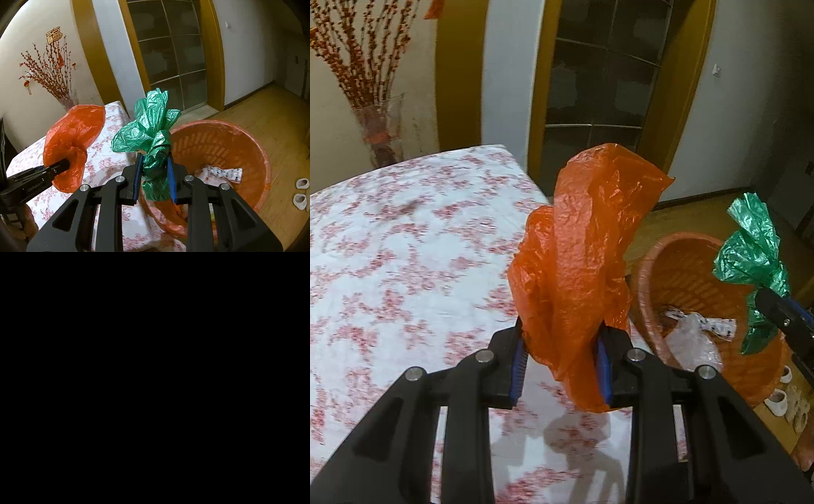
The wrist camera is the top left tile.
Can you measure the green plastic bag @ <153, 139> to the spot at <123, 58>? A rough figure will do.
approximately 906 mm

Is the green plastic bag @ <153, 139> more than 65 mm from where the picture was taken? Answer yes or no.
yes

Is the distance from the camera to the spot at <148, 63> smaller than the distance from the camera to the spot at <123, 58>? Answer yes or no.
no

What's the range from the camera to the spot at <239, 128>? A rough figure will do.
approximately 247 mm

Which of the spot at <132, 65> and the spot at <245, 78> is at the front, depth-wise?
the spot at <132, 65>

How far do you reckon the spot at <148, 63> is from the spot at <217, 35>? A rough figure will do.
approximately 877 mm

